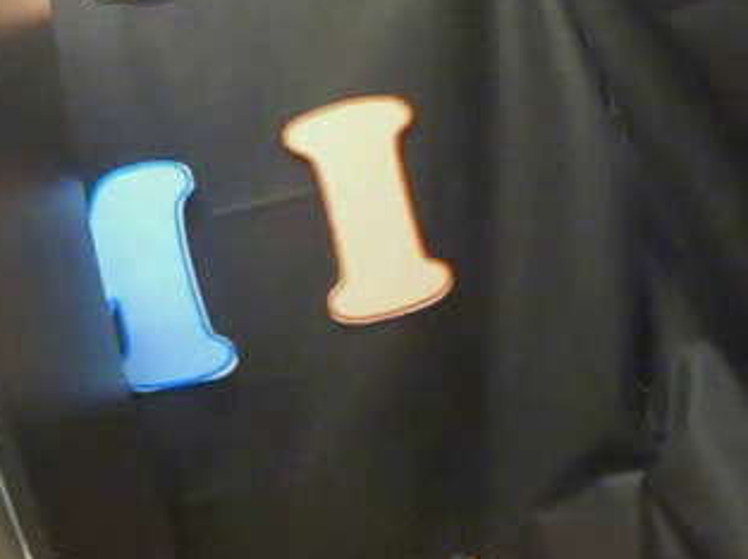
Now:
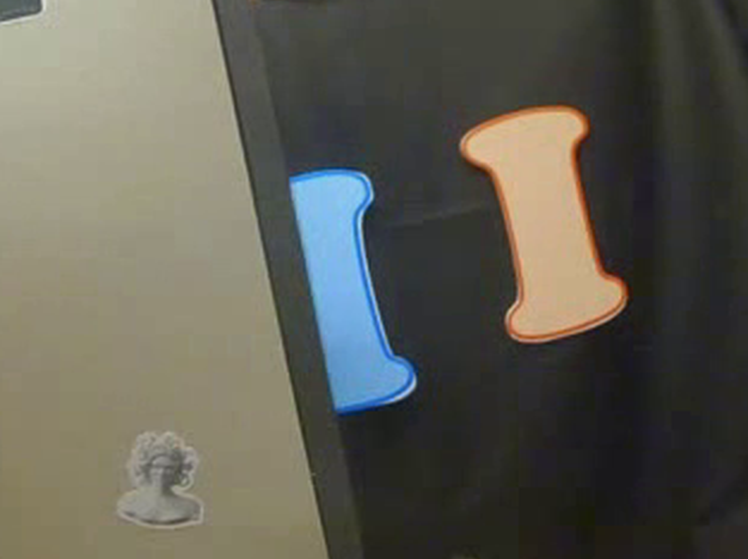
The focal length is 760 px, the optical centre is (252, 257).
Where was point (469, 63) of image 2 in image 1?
[298, 57]
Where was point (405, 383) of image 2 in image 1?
[225, 362]
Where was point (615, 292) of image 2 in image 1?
[440, 276]
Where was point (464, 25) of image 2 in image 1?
[295, 20]
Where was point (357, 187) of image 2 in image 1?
[178, 177]
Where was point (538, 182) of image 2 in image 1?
[361, 170]
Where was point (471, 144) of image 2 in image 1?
[294, 134]
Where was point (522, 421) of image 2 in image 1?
[352, 401]
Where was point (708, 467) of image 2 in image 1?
[549, 447]
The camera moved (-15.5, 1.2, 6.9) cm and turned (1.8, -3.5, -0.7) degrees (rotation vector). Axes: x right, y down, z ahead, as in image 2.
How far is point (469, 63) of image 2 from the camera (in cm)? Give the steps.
In image 1: (298, 57)
Lens distortion: too large to triangulate
Depth ~ 90.4 cm
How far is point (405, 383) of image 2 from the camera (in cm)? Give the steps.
In image 1: (225, 362)
Lens distortion: too large to triangulate
Depth ~ 86.9 cm
